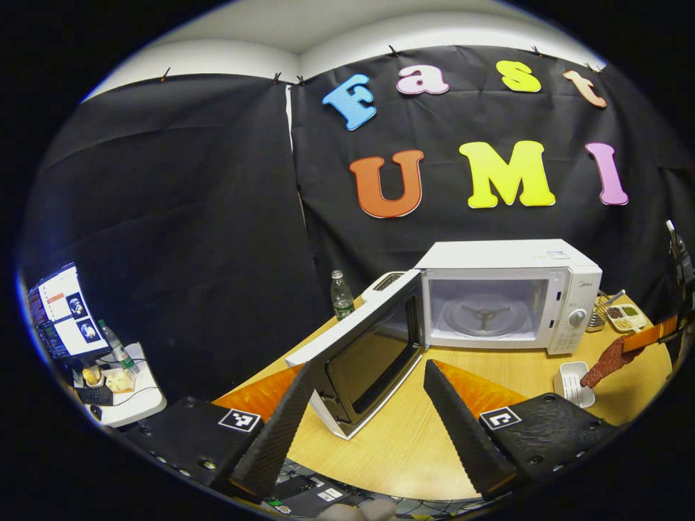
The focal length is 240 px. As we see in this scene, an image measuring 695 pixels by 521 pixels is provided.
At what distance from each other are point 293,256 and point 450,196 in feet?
2.248

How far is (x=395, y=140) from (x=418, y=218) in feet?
1.225

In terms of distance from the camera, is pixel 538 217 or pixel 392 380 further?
pixel 538 217

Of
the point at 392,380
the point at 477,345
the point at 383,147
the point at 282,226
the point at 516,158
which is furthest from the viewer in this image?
the point at 282,226

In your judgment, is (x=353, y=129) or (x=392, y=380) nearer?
(x=392, y=380)

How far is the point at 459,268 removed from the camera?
41.1 centimetres

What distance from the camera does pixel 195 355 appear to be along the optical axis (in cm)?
77.3

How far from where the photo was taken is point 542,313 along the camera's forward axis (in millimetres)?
341

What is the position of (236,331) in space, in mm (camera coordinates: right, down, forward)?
(-483, 340, 868)

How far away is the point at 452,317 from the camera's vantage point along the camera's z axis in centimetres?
53.5

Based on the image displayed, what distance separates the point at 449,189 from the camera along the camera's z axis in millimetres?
751

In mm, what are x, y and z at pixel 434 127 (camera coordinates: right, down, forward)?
(315, -585, 706)

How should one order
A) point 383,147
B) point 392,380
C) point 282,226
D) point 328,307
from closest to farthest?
point 392,380 < point 383,147 < point 282,226 < point 328,307

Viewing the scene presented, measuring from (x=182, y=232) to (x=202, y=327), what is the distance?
1.440ft

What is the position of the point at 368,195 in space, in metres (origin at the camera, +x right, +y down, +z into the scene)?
(0.081, -0.297, 0.885)

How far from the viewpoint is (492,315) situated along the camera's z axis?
48.9 cm

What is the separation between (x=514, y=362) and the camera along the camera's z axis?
357 millimetres

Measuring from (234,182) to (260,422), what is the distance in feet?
3.155

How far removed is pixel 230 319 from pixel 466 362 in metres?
0.871

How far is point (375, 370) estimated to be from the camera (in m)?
0.357

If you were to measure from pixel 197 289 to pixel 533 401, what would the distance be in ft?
3.274

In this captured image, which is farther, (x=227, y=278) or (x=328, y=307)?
(x=328, y=307)

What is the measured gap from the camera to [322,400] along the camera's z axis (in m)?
0.237
